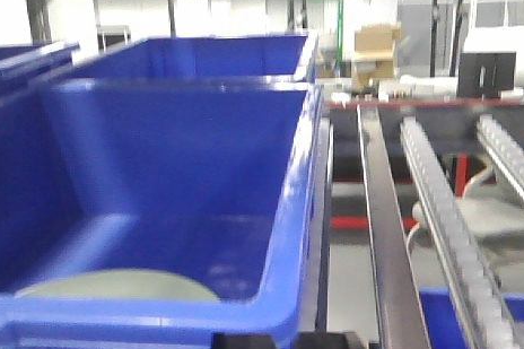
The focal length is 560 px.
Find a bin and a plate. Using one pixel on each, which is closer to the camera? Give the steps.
Bin: at (93, 306), depth ~ 24.5 cm
Plate: at (114, 287), depth ~ 50.5 cm
Comparison: 24.5 < 50.5
Closer: bin
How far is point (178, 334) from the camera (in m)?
0.238
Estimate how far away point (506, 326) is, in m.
0.512
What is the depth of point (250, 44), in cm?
109.6
